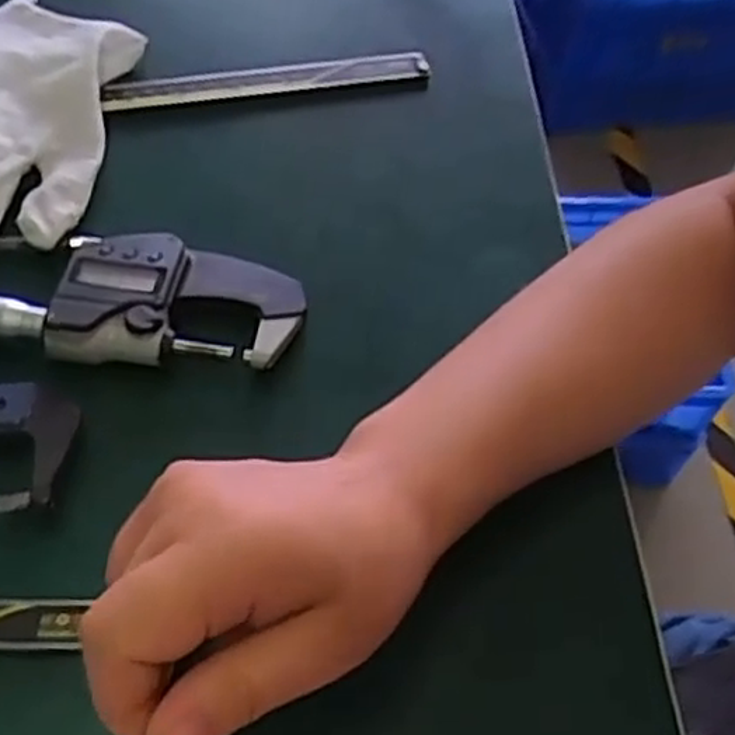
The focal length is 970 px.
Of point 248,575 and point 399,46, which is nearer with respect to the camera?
point 248,575

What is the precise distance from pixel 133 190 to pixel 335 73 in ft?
0.39

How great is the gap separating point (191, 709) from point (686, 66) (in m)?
1.35

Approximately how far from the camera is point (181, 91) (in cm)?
45.1

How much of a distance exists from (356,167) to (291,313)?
94mm

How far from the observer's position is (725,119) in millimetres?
1501

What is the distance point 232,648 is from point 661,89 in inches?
52.81

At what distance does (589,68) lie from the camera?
1.35 metres

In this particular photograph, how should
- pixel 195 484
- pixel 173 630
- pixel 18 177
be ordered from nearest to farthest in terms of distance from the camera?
pixel 173 630, pixel 195 484, pixel 18 177

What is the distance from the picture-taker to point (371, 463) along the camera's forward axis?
0.948 ft

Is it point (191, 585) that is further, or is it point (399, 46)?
point (399, 46)

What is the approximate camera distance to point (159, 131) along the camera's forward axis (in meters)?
0.44

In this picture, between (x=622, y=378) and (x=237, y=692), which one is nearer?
(x=237, y=692)

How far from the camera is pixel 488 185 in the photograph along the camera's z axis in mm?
438

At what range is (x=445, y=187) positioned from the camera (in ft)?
1.43

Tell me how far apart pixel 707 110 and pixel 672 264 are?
1239 millimetres

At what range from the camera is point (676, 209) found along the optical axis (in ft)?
1.23

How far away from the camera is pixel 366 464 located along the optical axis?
0.29 metres

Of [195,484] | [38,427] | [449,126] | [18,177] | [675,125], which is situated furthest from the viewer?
[675,125]

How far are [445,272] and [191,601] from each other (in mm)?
220

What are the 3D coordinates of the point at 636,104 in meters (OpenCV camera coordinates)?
(0.387, -0.377, 1.426)

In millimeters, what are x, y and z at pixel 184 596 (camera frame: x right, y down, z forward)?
(-44, 55, 229)

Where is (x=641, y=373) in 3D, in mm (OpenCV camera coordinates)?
(96, 3, 340)
